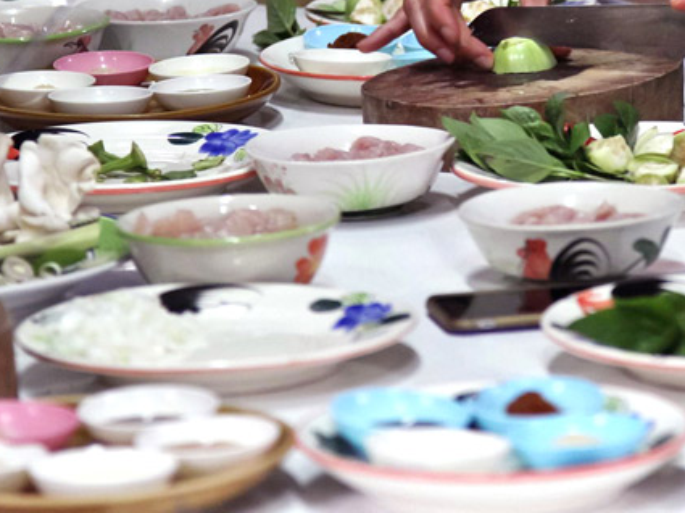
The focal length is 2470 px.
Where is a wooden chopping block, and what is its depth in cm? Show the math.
Pixel: (527, 91)
Edge pixels: (366, 97), (682, 81)
Span in the image = √((682 − 366)² + (97 − 81)²) = 316 px
Physical span ≈ 25.4 cm
Distance = focal length × physical span / span in the image = 2470 × 25.4 / 316 = 198.5 cm
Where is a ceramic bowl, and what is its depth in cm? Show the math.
Pixel: (571, 237)
Edge pixels: (469, 233), (672, 225)
Span in the image = √((672 − 469)² + (233 − 225)²) = 203 px
Physical span ≈ 13.1 cm
Distance = focal length × physical span / span in the image = 2470 × 13.1 / 203 = 159.4 cm
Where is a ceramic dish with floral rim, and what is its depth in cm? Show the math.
Pixel: (215, 333)
Edge pixels: (15, 339), (411, 329)
Span in the image = √((411 − 15)² + (339 − 329)²) = 396 px
Physical span ≈ 23.7 cm
Distance = focal length × physical span / span in the image = 2470 × 23.7 / 396 = 147.8 cm
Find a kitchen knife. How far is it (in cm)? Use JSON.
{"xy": [611, 28], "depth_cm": 209.5}
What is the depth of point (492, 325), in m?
1.543
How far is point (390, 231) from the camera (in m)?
1.764
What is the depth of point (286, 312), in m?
1.518
